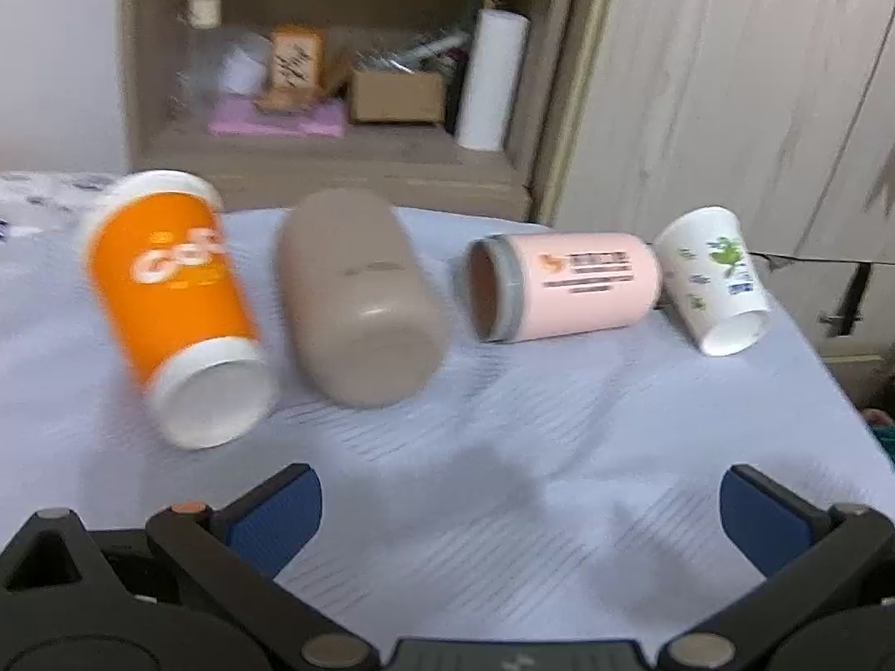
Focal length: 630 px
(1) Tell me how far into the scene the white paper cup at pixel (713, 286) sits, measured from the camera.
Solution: 38.0 cm
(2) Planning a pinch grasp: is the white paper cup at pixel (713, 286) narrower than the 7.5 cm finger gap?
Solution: Yes
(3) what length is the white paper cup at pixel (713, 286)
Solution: 9.8 cm
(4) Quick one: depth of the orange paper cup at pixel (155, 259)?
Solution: 25.8 cm
